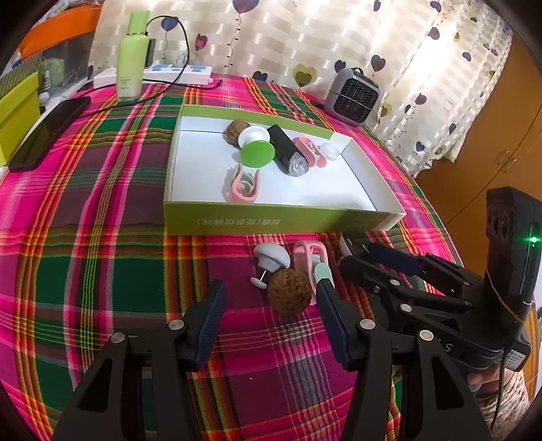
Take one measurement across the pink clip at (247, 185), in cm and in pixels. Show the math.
Actual size ≈ 2.2 cm
Edge pixels: (232, 182), (258, 188)
Size in pixels = √((258 - 232)² + (188 - 182)²) = 27 px
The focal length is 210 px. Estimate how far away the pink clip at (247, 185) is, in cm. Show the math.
Depth = focal length · actual size / size in pixels = 210 · 2.2 / 27 = 17.1 cm
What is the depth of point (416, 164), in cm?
77.8
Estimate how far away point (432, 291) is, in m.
0.200
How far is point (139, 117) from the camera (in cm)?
20.2
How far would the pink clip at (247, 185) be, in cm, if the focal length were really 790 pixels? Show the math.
Depth = focal length · actual size / size in pixels = 790 · 2.2 / 27 = 64.4 cm
